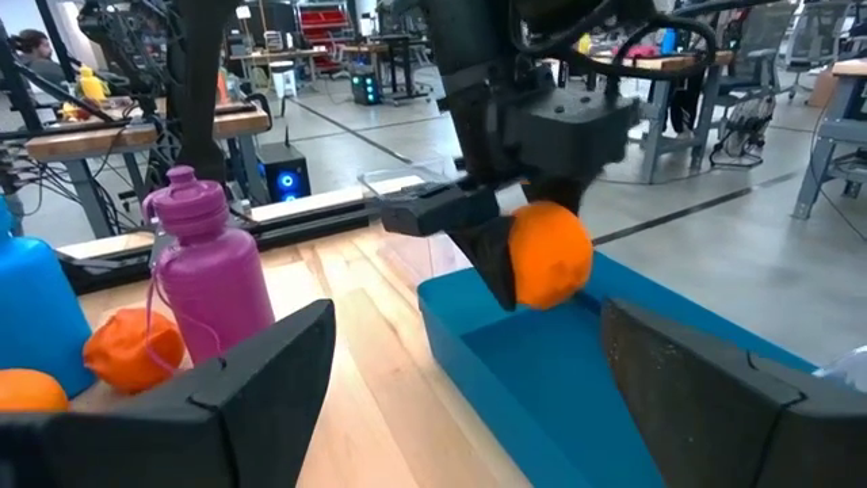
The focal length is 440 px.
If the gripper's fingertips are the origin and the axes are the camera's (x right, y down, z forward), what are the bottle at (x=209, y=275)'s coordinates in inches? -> [-6.7, 0.3, 8.0]
